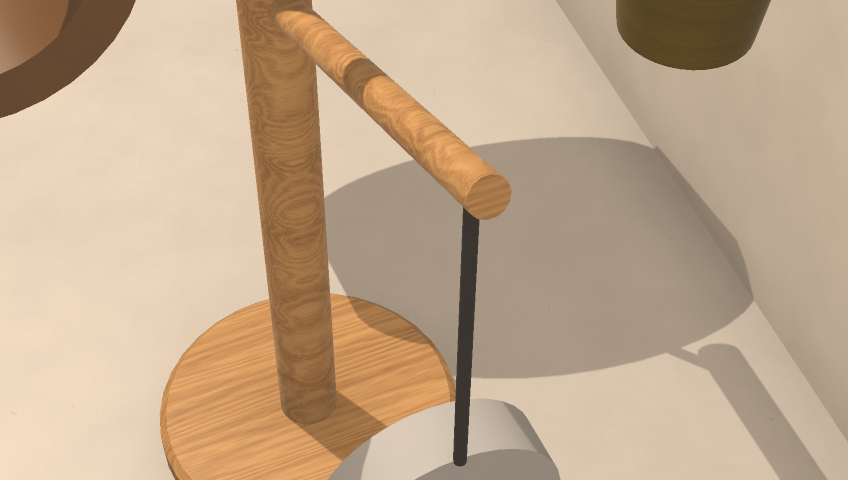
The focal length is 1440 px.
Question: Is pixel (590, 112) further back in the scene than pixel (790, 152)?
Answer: yes

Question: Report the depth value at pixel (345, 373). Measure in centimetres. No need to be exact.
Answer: 60 cm

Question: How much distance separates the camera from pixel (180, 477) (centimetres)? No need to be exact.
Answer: 56 cm

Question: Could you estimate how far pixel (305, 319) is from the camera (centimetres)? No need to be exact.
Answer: 53 cm

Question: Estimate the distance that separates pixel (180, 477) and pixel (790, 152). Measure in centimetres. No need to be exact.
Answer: 28 cm

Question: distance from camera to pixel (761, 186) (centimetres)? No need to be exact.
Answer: 61 cm

